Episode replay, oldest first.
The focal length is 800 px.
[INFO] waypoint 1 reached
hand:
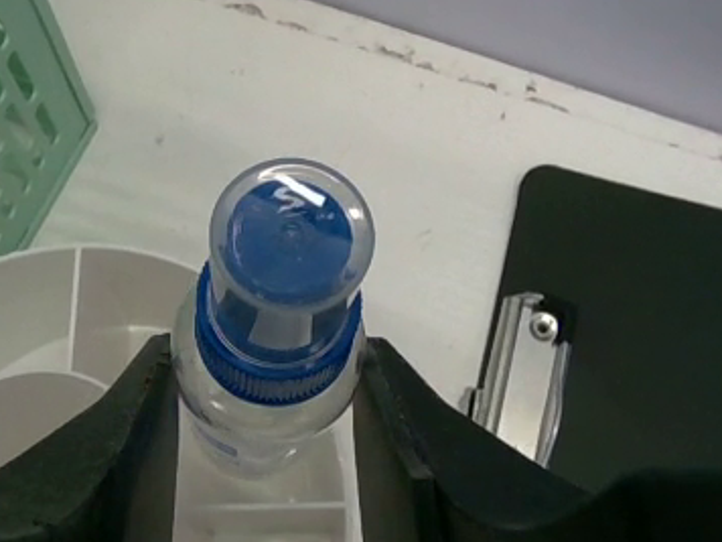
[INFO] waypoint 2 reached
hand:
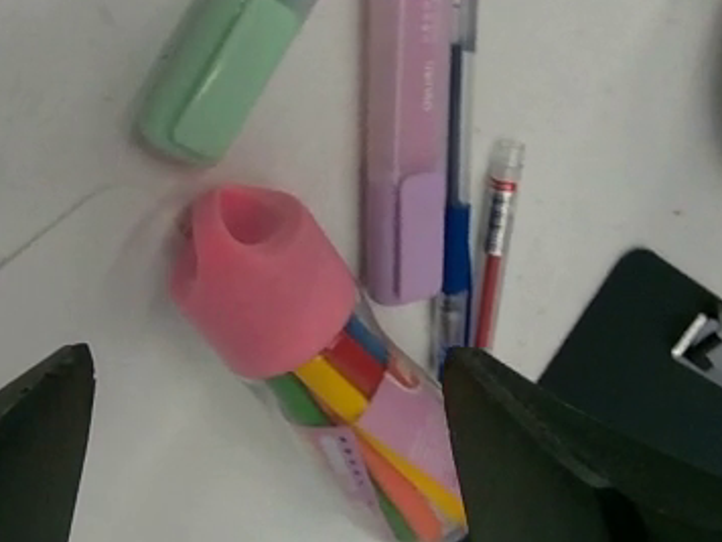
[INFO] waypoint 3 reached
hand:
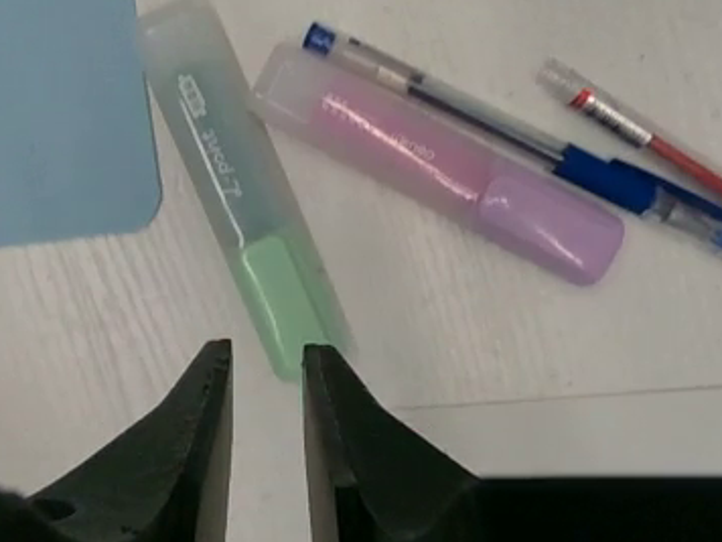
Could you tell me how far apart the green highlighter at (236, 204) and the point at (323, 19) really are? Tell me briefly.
2.4 inches

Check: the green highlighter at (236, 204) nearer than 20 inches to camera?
Yes.

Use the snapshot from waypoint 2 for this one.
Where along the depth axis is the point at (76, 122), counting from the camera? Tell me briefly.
Approximately 7.5 inches.

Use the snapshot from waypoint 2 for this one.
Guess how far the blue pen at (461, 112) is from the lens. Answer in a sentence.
It's roughly 9.3 inches from the lens.

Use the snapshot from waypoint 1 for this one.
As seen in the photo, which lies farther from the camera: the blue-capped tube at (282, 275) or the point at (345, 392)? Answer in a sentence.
The more distant is the point at (345, 392).

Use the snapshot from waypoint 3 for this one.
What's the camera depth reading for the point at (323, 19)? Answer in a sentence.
That's 9.3 inches.

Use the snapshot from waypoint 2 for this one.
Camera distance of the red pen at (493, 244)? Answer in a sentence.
I'd say 10.5 inches.

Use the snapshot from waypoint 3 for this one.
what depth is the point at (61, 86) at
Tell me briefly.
Looks like 9.2 inches.

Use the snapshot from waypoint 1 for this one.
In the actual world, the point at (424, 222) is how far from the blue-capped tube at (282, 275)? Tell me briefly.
Roughly 9.5 inches in a straight line.

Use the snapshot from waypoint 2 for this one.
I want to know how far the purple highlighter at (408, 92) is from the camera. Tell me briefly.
Estimated at 8.6 inches.

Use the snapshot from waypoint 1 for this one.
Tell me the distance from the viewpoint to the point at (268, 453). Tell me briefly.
Around 5.5 inches.

